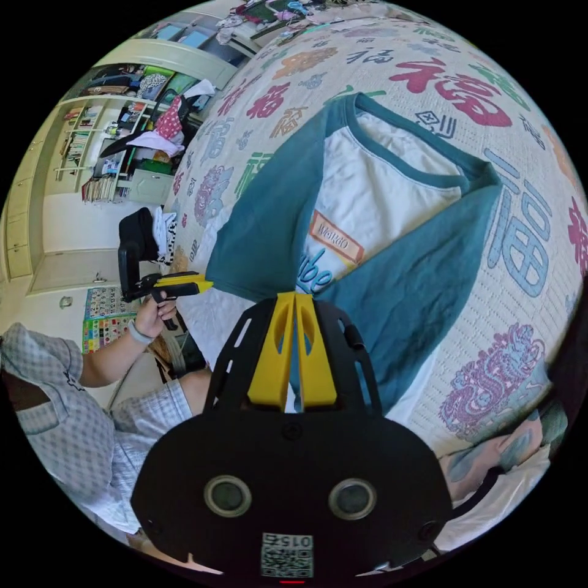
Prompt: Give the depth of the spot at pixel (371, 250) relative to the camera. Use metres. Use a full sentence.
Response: The z-distance from the camera to the spot at pixel (371, 250) is 0.153 m.

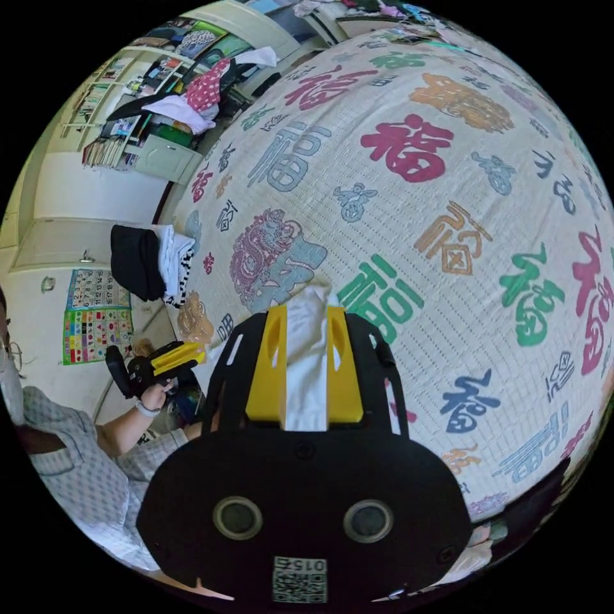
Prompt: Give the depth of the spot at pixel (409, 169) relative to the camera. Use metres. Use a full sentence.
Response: The z-distance from the camera to the spot at pixel (409, 169) is 0.141 m.

